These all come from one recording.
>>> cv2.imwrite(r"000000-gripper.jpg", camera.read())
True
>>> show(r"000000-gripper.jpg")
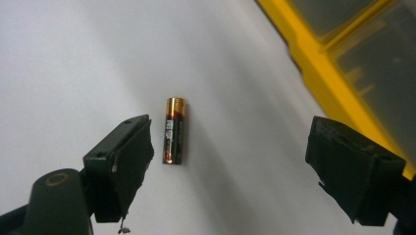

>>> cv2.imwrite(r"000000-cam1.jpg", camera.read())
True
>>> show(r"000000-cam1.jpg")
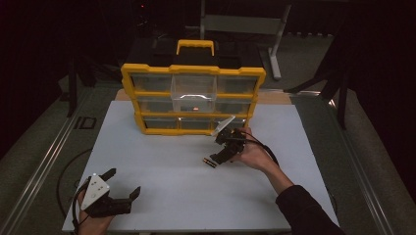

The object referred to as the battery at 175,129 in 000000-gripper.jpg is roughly 5 cm long.
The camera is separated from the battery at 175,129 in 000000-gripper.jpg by 15 cm.
